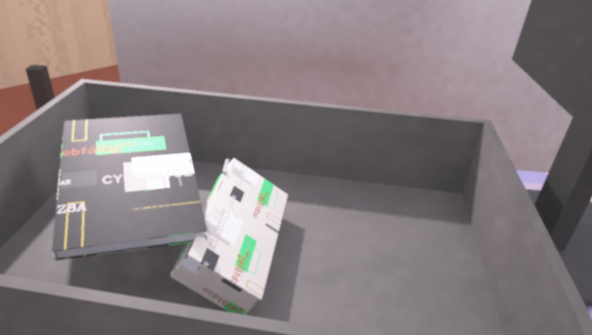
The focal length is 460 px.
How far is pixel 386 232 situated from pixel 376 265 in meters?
0.07

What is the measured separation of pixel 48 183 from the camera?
2.012 feet

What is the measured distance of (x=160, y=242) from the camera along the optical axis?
44.4 cm

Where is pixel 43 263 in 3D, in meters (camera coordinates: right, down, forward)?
(-0.296, 0.112, 0.515)

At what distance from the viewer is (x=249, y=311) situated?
0.48 meters

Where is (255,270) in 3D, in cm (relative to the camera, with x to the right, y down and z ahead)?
(-4.2, 10.8, 47.3)

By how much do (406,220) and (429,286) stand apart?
0.389 feet

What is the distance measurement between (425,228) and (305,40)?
56.5cm

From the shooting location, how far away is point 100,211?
1.474 feet

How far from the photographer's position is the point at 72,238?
419 millimetres

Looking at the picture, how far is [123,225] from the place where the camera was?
44.0 cm

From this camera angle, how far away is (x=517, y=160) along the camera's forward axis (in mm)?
1158

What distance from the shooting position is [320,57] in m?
1.04

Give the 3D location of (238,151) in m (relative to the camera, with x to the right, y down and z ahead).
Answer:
(-0.089, -0.024, 0.706)

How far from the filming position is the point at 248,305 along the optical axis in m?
0.46
